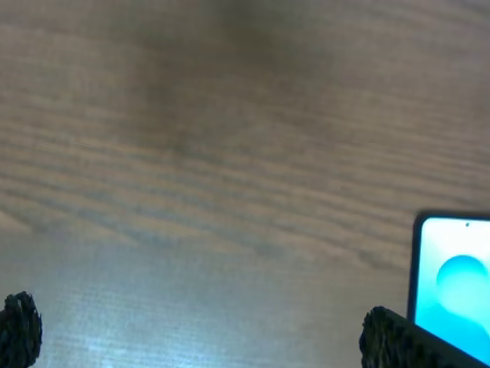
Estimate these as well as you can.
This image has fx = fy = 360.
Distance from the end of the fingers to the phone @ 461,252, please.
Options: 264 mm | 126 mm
264 mm
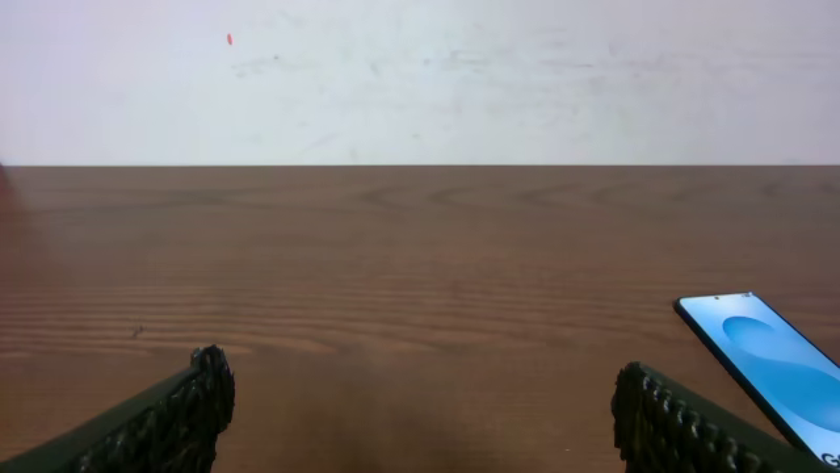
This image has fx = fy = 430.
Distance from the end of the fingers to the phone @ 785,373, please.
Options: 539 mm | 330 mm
330 mm
